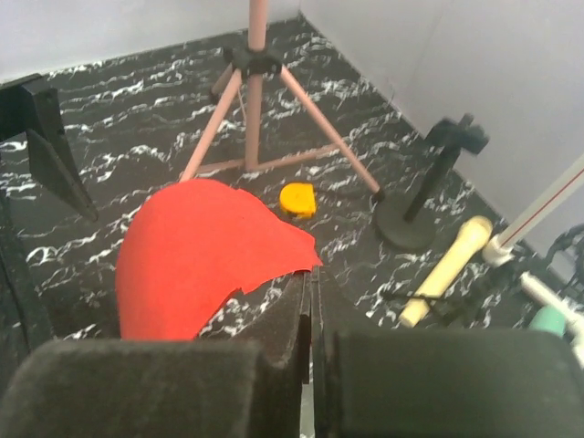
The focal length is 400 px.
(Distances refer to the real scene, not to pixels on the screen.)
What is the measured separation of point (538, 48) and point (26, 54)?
2.897 feet

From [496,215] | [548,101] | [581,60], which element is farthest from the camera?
[496,215]

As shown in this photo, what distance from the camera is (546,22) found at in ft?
1.71

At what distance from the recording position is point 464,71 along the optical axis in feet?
2.17

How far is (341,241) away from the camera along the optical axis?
63.1 centimetres

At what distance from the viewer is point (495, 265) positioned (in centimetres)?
62.6

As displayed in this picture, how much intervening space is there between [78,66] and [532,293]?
908 mm

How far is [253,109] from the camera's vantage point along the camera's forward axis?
0.53m

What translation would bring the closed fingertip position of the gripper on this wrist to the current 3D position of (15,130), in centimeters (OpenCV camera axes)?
(-23.3, -9.2, 18.7)

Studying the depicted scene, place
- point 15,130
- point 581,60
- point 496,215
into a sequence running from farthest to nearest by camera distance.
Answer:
point 496,215 > point 581,60 > point 15,130

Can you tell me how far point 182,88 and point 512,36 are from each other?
582 mm

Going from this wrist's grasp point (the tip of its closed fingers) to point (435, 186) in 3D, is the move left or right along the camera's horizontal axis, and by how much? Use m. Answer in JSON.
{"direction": "right", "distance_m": 0.202}

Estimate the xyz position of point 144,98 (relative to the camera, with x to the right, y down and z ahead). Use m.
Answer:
(-0.273, -0.225, 0.755)

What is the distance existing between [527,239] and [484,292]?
29.5cm

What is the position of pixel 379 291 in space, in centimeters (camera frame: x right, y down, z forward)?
(13.2, 11.0, 59.1)

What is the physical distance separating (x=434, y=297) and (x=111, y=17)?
789 millimetres

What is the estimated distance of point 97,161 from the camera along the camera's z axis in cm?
66.1

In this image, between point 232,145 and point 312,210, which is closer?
point 312,210

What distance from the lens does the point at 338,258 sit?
2.013 ft

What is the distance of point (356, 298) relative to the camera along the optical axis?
57.9 centimetres

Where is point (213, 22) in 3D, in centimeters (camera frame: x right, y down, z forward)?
(-17.2, -43.7, 89.3)

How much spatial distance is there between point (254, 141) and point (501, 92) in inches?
15.99

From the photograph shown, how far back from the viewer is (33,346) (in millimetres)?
504

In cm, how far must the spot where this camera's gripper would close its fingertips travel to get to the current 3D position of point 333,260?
47.6

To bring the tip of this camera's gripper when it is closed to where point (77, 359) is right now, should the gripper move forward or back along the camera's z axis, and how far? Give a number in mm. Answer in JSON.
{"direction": "back", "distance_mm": 115}

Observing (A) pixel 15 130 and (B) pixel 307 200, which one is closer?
(A) pixel 15 130
